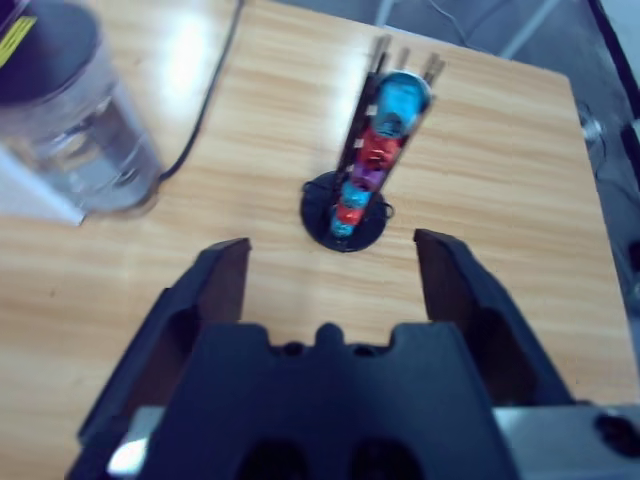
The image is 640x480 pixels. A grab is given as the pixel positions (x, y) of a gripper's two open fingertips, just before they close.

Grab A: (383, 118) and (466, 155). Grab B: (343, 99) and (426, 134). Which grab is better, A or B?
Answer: B

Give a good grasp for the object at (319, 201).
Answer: [[348, 79], [428, 117]]

